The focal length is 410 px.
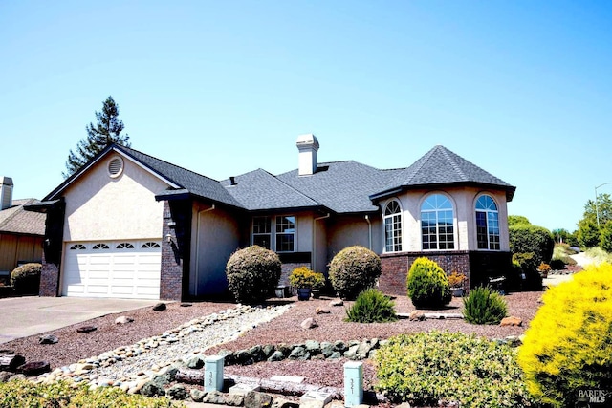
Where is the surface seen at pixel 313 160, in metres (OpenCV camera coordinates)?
(0.39, -2.39, 22.38)

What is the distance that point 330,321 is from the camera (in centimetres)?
1012

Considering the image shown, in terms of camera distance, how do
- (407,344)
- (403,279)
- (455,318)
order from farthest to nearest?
(403,279), (455,318), (407,344)

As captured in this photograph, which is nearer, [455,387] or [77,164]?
[455,387]

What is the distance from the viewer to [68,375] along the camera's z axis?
7.25 meters

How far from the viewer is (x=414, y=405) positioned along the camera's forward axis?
16.7ft

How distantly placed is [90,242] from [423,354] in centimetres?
1542

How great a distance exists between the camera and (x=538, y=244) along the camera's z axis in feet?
72.2

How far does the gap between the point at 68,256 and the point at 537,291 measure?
59.8 feet

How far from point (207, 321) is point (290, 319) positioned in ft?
7.40

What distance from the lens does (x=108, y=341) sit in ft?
30.4

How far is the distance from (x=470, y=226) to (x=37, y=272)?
18835mm

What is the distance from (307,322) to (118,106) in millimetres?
37539

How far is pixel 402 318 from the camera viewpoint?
1019cm

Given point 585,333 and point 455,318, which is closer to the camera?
point 585,333

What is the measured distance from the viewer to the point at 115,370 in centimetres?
753

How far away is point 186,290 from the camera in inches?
577

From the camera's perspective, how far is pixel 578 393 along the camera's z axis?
4164 mm

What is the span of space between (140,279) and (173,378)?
10.00m

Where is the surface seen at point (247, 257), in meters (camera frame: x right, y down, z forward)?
(-1.95, 1.77, 13.64)

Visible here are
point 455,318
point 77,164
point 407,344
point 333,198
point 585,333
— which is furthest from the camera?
point 77,164

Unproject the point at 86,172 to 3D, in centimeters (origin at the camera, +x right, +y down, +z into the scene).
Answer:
(-914, -131, 1717)

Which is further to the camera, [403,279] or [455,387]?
[403,279]
